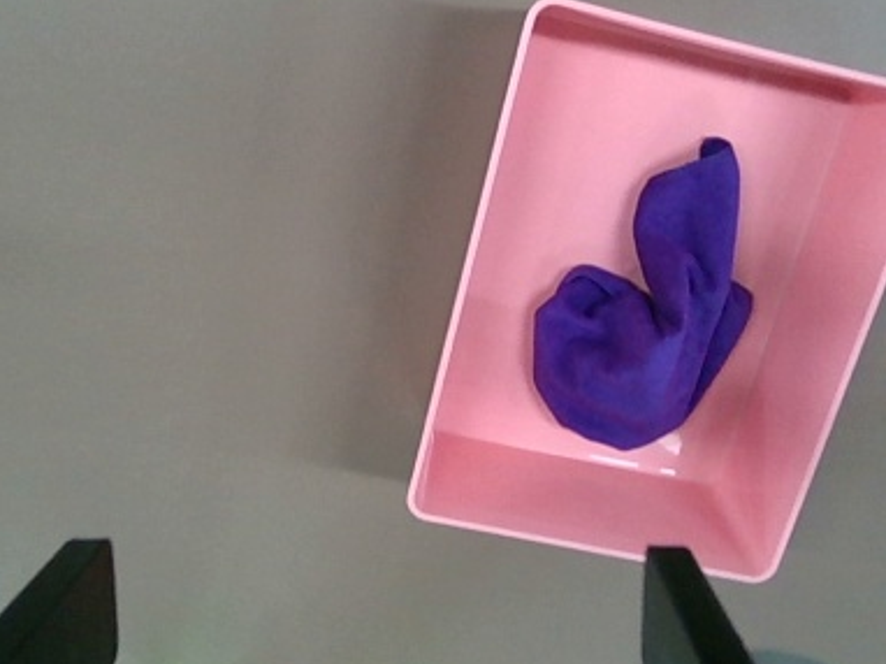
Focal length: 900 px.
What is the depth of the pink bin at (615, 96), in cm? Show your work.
Actual span ≈ 25.0 cm
Edge pixels: (469, 252), (858, 349)
Span in pixels = √((858 - 469)² + (349 - 252)²) = 401 px
Depth = focal length · actual span / span in pixels = 900 · 25.0 / 401 = 56.1 cm
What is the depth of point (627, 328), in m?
0.588
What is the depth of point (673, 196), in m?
0.583
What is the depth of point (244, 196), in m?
0.598
